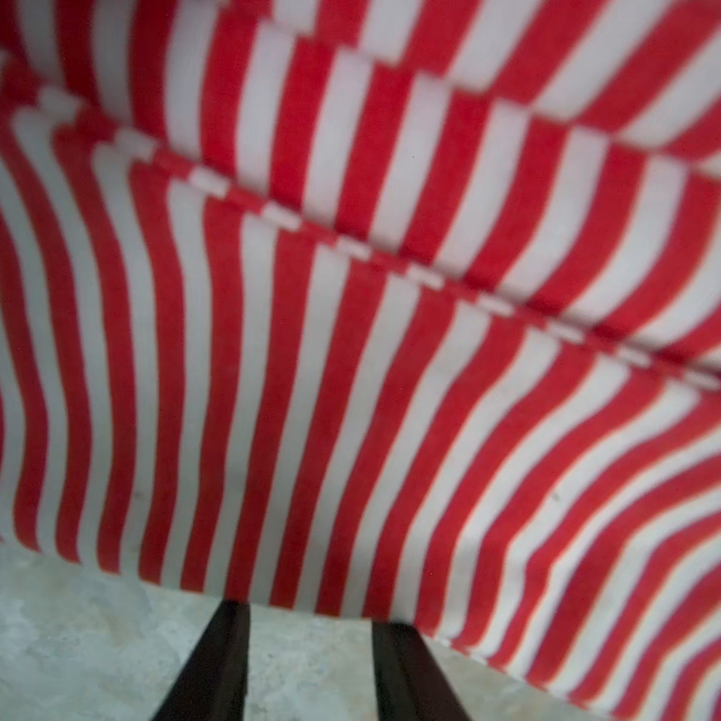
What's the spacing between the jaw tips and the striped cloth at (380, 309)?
~2.7 inches
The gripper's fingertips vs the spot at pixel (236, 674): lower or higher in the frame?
higher
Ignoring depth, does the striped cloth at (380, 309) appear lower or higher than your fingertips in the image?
higher
